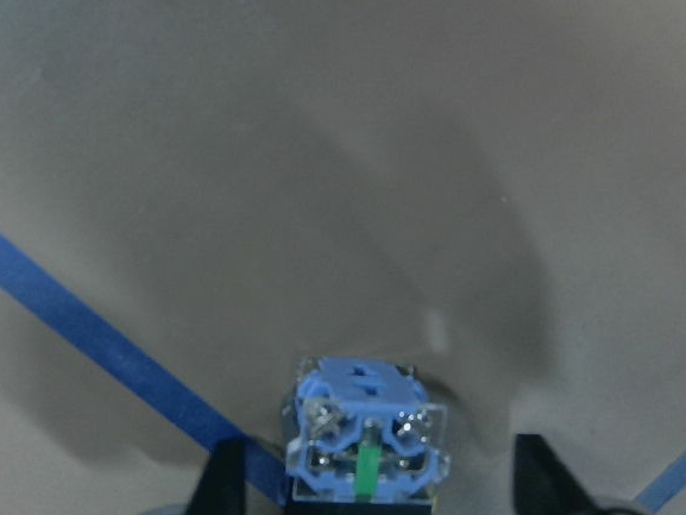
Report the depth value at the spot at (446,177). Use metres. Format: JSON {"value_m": 0.143}
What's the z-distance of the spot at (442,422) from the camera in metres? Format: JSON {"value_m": 0.155}
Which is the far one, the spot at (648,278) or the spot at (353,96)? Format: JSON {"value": "spot at (648,278)"}
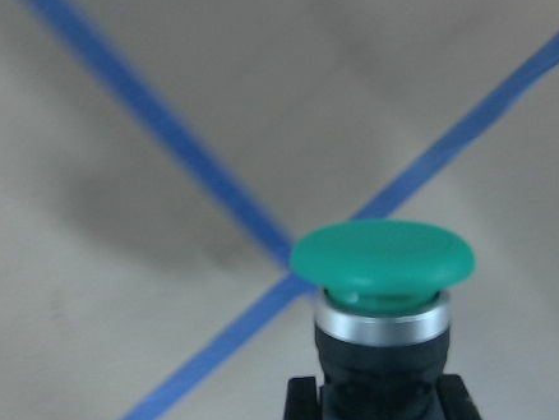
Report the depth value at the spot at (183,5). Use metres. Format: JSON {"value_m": 0.195}
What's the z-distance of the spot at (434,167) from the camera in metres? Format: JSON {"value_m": 0.220}
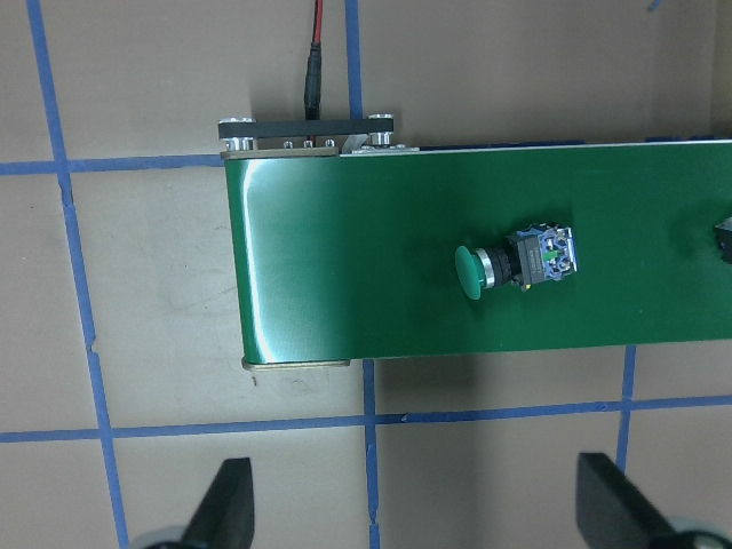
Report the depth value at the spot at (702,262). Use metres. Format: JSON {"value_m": 0.393}
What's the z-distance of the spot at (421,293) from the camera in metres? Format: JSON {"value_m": 0.387}
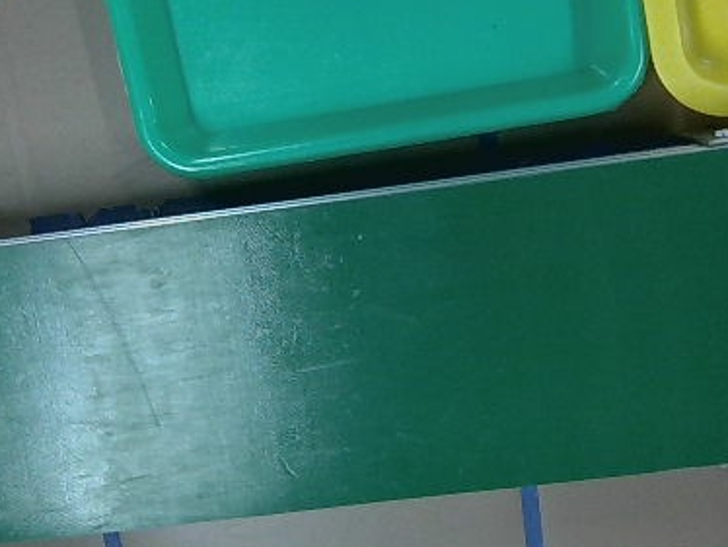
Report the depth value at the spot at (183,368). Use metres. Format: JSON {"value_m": 0.437}
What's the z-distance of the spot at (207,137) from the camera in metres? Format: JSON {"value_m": 0.471}
